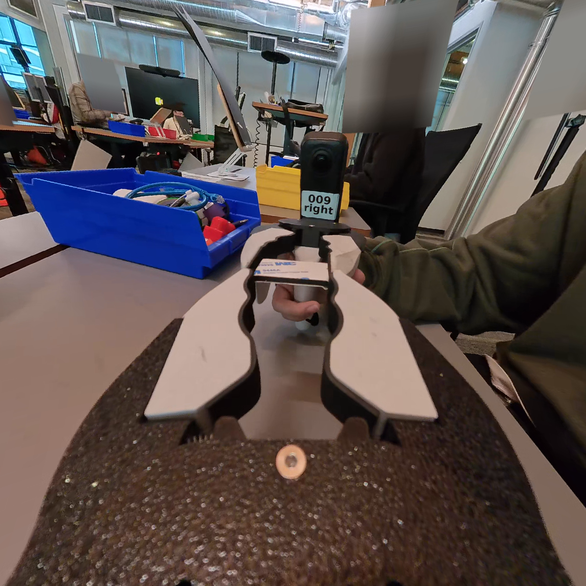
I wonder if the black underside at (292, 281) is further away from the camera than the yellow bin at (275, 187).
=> no
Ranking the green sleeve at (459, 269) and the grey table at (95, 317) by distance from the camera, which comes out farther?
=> the green sleeve
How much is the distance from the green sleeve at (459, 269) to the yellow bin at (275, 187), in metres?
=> 0.572 metres
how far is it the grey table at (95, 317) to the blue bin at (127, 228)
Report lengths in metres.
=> 0.140 metres
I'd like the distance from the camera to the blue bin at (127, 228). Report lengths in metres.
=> 0.344 metres
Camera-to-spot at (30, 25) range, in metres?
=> 4.542 metres
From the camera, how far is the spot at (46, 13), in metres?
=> 4.517 metres
